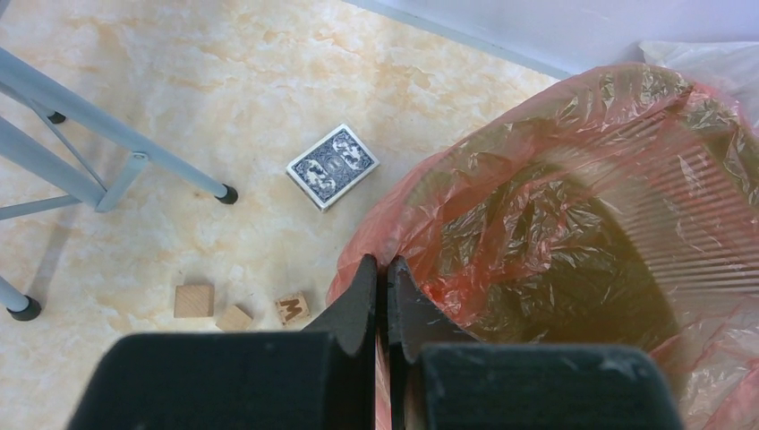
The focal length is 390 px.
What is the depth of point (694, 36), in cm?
52.1
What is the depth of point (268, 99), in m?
0.46
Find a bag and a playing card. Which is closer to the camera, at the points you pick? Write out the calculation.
Bag: pixel (570, 227), depth ≈ 28.1 cm
Playing card: pixel (338, 161), depth ≈ 44.7 cm
Compare the depths: 28.1 < 44.7
Closer: bag
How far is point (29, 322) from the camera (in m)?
0.35
